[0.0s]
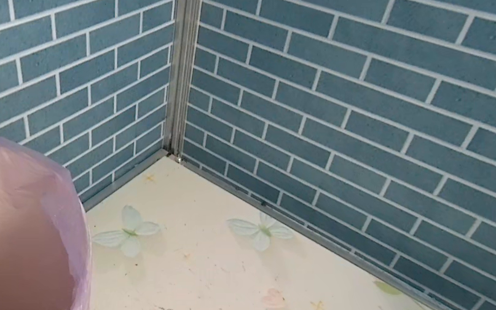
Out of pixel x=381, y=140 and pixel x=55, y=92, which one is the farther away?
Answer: Pixel x=381, y=140
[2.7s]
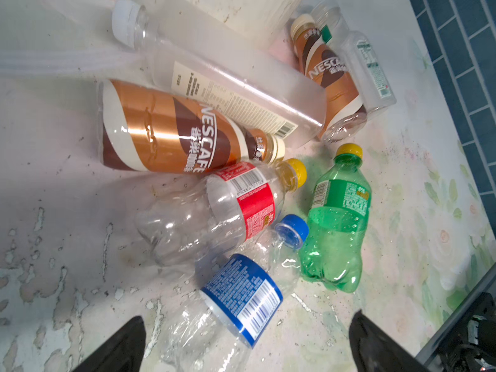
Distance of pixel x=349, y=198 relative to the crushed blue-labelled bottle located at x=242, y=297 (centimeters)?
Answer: 14.4 cm
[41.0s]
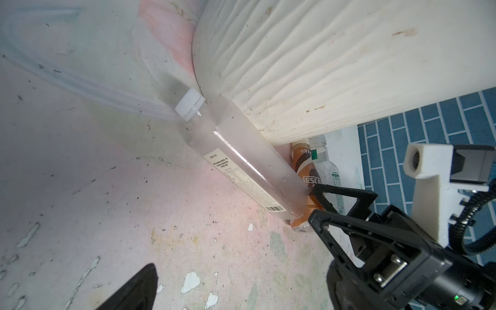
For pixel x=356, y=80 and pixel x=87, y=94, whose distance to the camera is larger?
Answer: Pixel x=87, y=94
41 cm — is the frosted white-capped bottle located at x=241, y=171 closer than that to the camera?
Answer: Yes
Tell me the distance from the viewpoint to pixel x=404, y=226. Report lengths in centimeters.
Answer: 16.3 cm
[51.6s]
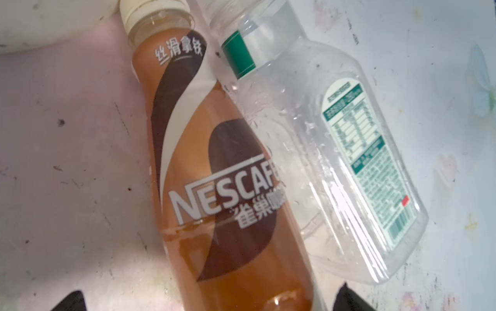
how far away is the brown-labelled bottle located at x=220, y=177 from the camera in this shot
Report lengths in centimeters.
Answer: 9.3 cm
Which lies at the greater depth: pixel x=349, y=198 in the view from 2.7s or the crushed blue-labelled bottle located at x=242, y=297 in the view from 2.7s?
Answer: Pixel x=349, y=198 in the view from 2.7s
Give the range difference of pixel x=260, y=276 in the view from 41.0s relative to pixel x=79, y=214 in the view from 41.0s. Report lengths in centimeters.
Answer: 10.8 cm
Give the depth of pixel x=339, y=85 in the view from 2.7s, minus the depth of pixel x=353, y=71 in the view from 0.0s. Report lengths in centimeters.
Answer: -45.0 cm
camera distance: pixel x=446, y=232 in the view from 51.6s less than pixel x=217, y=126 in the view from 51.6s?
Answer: No
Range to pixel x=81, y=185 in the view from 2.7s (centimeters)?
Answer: 16.9 cm
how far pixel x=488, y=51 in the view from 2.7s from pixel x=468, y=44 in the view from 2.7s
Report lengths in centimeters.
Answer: 4.4 cm
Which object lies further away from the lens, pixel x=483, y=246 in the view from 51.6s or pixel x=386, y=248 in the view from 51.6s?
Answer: Pixel x=483, y=246 in the view from 51.6s
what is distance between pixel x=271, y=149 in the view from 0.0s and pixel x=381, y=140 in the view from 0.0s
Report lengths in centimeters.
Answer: 19.8 cm
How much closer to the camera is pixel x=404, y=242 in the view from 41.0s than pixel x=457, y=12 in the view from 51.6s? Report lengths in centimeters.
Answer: 20.6 cm
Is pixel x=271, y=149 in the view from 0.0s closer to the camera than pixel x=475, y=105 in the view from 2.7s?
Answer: No
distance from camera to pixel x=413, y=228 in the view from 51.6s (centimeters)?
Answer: 14.5 cm
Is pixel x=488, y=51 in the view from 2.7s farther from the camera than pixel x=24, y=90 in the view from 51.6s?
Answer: Yes
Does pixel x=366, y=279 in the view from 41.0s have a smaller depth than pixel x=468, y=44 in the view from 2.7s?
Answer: Yes
